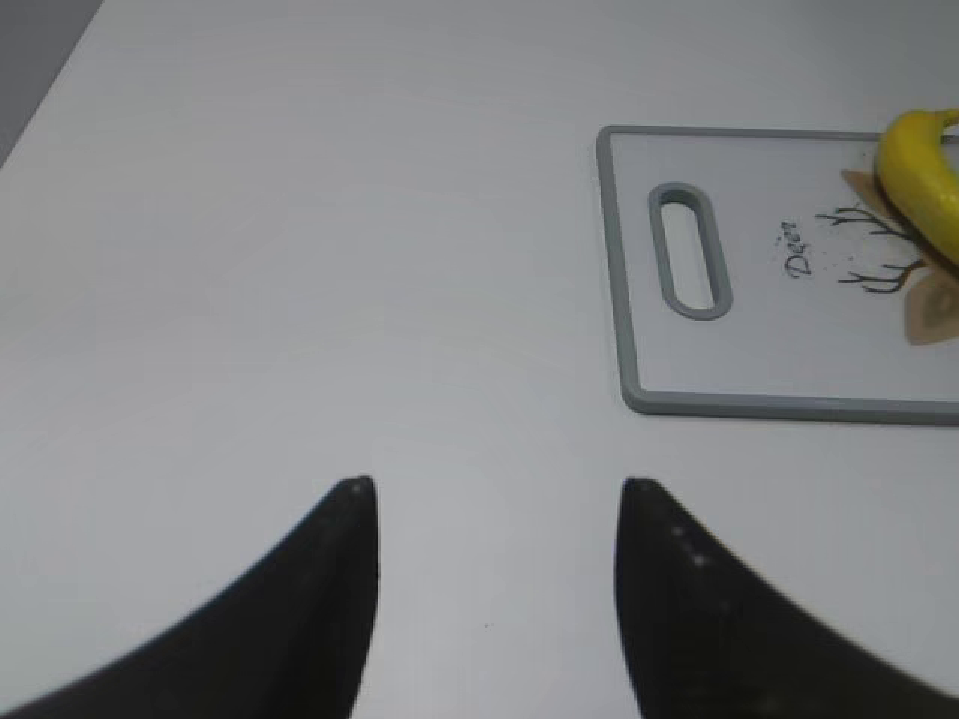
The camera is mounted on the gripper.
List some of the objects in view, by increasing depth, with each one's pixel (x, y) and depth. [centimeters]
white cutting board: [796, 339], 41.0 cm
yellow banana: [914, 173], 44.7 cm

